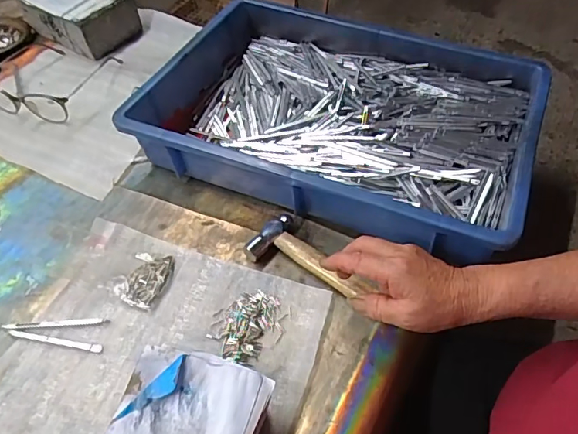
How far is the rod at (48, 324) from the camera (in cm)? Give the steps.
Edges: (1, 328), (110, 321)
Real size ≈ 10.1 cm
Size in the image = √((110 - 1)² + (328 - 321)²) = 109 px
Focal length ≈ 470 px
Depth = focal length × real size / size in the image = 470 × 10.1 / 109 = 43.6 cm
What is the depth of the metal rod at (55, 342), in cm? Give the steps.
Edges: (7, 333), (103, 350)
Real size ≈ 8.7 cm
Size in the image = √((103 - 7)² + (350 - 333)²) = 97 px
Depth = focal length × real size / size in the image = 470 × 8.7 / 97 = 42.2 cm
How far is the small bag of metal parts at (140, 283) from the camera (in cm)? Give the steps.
Edges: (124, 303), (173, 256)
Real size ≈ 6.6 cm
Size in the image = √((173 - 124)² + (303 - 256)²) = 68 px
Depth = focal length × real size / size in the image = 470 × 6.6 / 68 = 45.6 cm
